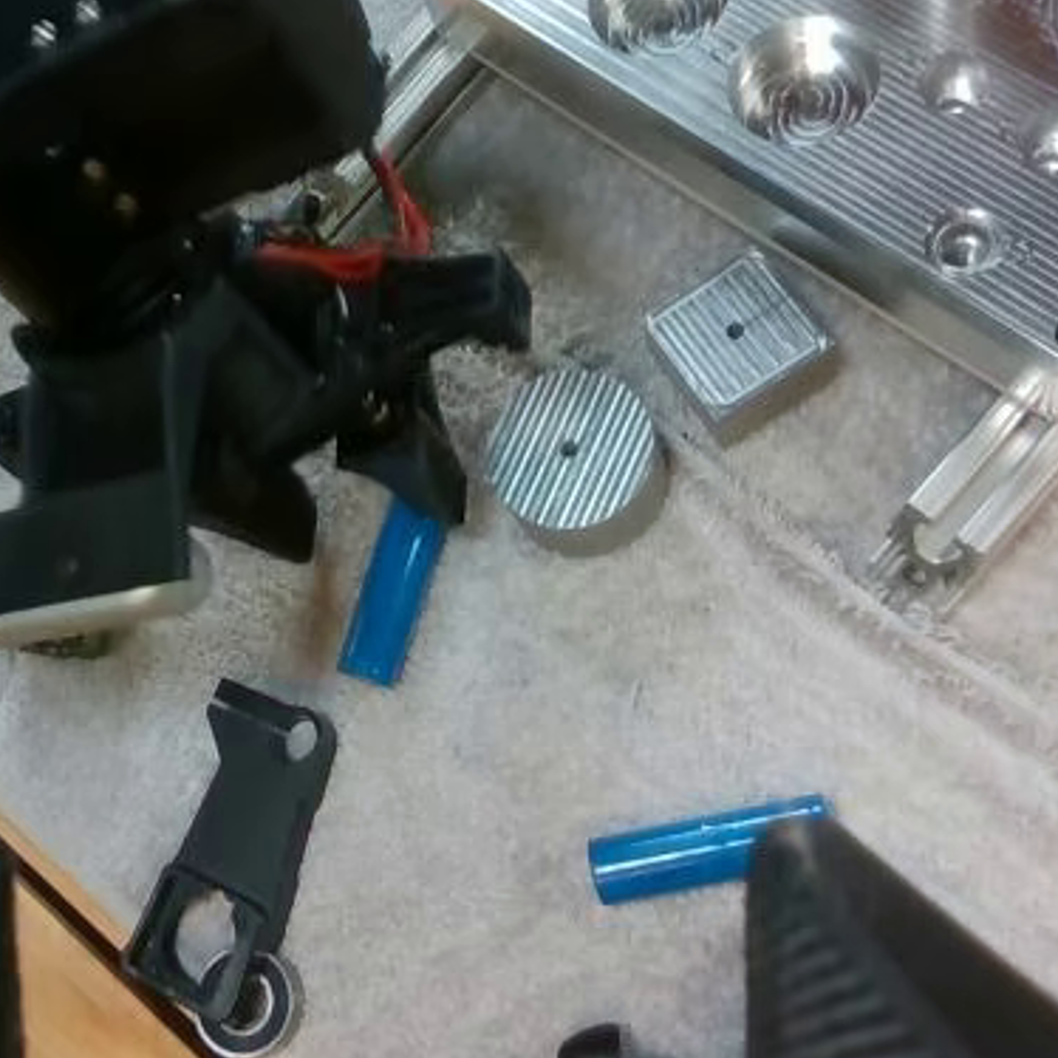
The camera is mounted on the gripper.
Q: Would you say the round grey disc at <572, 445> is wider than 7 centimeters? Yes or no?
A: No
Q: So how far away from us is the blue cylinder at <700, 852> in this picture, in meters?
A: 0.466 meters
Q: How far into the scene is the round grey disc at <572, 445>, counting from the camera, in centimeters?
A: 50.2 centimeters
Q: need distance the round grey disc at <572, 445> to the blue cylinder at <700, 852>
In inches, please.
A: 4.7 inches
